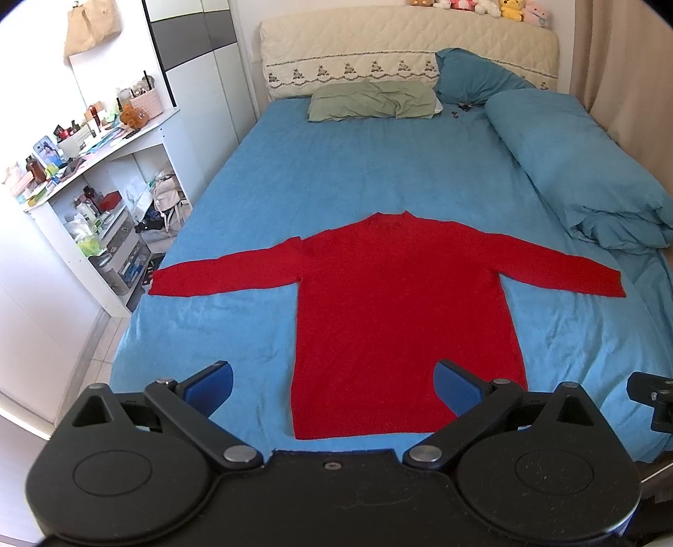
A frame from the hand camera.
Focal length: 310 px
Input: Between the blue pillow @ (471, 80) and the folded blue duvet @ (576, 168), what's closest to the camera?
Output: The folded blue duvet.
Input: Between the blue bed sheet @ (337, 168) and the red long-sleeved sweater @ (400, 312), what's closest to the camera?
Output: The red long-sleeved sweater.
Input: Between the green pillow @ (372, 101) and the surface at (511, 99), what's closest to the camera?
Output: The surface at (511, 99).
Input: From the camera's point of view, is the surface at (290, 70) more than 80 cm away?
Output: Yes.
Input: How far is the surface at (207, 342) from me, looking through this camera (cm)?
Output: Around 64.4 cm.
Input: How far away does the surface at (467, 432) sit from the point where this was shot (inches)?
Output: Around 2.6 in.
